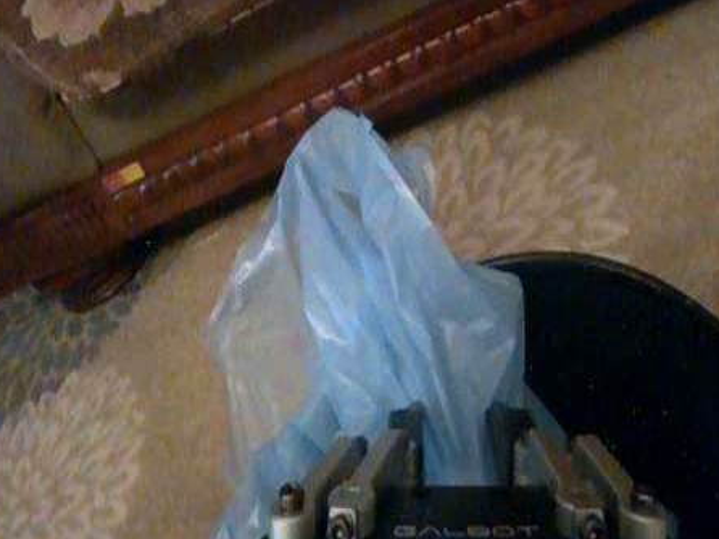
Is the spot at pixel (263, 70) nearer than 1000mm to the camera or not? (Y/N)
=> Y
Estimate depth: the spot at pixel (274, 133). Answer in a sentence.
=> The estimated depth of the spot at pixel (274, 133) from the camera is 720mm.
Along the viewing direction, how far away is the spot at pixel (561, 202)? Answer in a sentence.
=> In camera coordinates, the spot at pixel (561, 202) has a depth of 612mm.
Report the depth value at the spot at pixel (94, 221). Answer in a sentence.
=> The camera is separated from the spot at pixel (94, 221) by 780mm.
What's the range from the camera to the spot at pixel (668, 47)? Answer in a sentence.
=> The spot at pixel (668, 47) has a depth from the camera of 675mm.
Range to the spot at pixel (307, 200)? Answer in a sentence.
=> The depth of the spot at pixel (307, 200) is 265mm.
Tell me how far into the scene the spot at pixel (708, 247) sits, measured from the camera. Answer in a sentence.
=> The range from the camera to the spot at pixel (708, 247) is 496mm.
